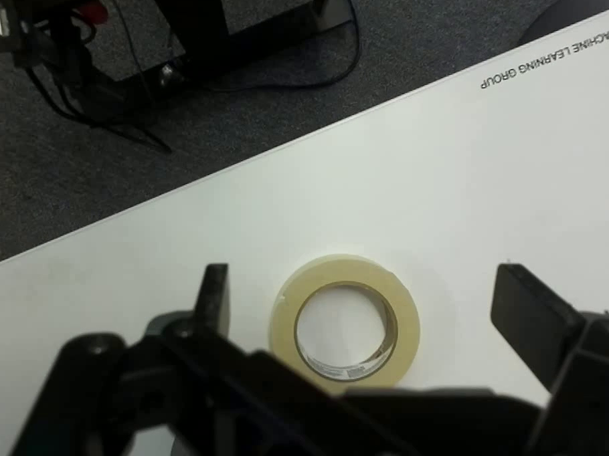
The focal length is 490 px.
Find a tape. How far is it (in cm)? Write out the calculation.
Pixel: (332, 271)
Edges: (283, 284), (410, 364)
Span in pixels = sqrt((410 - 283)**2 + (364 - 284)**2) = 150 px
Real span ~ 12.0 cm
Depth = focal length * real span / span in pixels = 490 * 12.0 / 150 = 39.2 cm
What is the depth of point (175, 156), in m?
1.185
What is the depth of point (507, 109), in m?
0.397
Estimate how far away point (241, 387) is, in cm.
8.9
